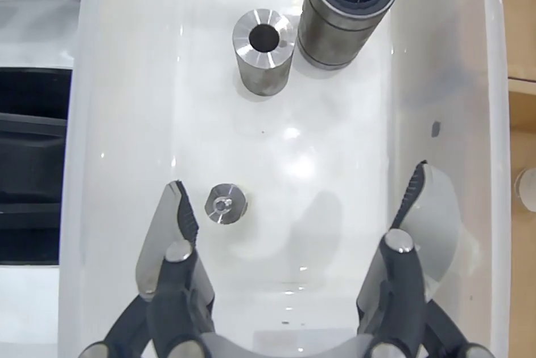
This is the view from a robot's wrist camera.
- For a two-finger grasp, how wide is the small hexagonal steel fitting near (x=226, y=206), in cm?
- 2.4 centimeters
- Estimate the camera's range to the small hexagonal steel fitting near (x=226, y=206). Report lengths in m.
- 0.163 meters
